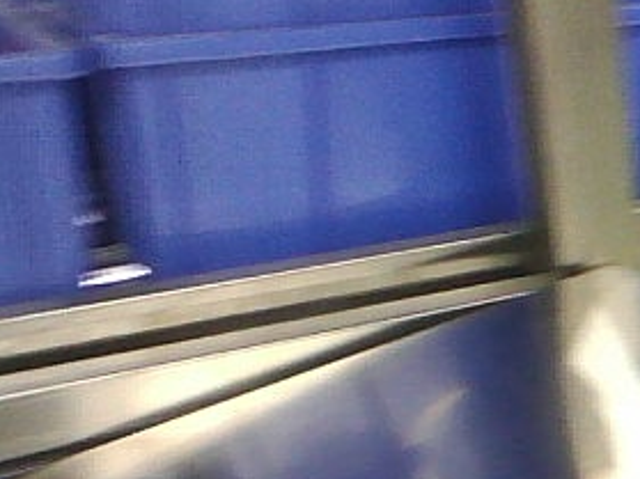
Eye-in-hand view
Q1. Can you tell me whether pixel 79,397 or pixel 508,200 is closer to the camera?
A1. pixel 79,397

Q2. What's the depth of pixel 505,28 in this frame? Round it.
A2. It's roughly 80cm from the lens.

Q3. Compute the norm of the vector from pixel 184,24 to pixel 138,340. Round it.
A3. About 21cm apart.

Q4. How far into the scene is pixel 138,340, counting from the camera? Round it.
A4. It's about 74cm away.

